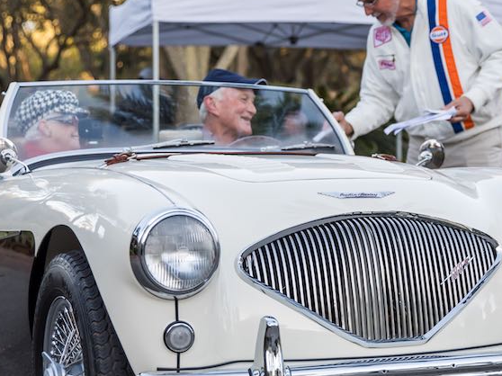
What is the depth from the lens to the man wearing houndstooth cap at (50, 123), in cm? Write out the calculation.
Edges: (14, 113), (87, 113)
Actual span across the view ≈ 29.0 cm
Apparent span = 87 - 14 = 73 px
Focal length ≈ 1180 px
Distance = focal length × actual span / apparent span = 1180 × 29.0 / 73 = 468.8 cm
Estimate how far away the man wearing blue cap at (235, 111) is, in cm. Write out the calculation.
Edges: (235, 72), (216, 143)
Actual span across the view ≈ 30.2 cm
Apparent span = √((235 - 216)² + (143 - 72)²) = 73 px
Distance = focal length × actual span / apparent span = 1180 × 30.2 / 73 = 488.2 cm
